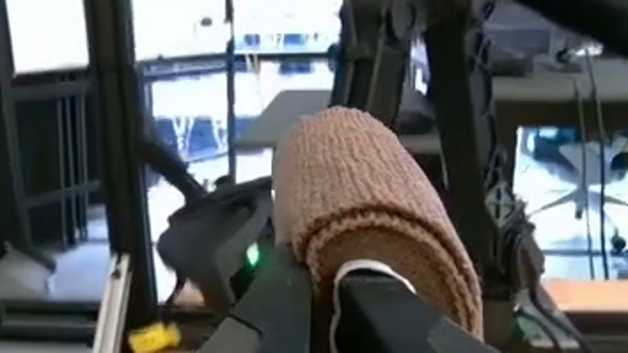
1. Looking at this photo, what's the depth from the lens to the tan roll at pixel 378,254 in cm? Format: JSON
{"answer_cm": 9.9}
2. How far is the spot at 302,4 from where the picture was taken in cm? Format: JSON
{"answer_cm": 299.6}
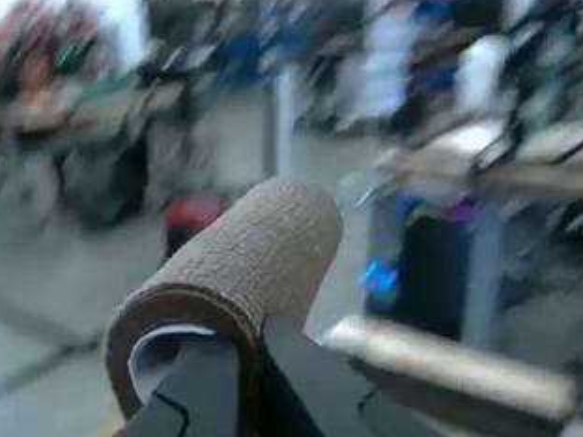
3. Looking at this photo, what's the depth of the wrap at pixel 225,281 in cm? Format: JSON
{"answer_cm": 9.9}
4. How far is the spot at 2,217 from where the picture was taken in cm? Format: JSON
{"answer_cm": 420.2}
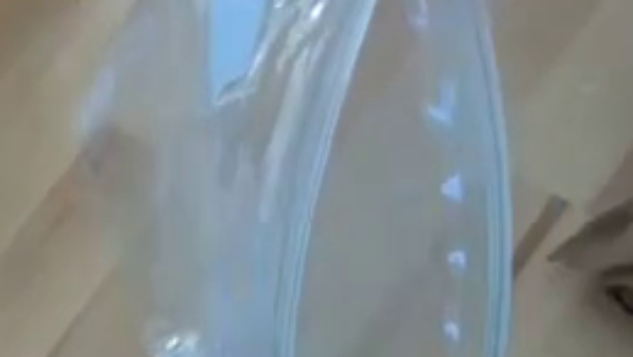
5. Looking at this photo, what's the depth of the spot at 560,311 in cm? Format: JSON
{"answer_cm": 24.5}
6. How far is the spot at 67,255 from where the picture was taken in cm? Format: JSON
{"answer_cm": 28.6}
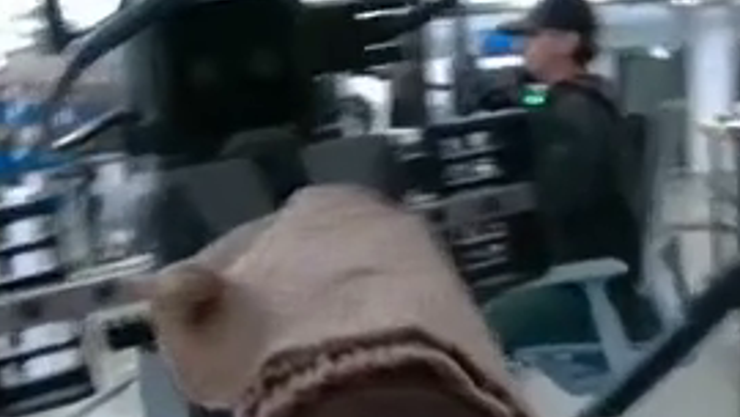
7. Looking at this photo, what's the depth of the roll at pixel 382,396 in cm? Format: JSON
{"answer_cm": 10.2}
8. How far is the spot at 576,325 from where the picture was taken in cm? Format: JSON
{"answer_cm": 213.7}
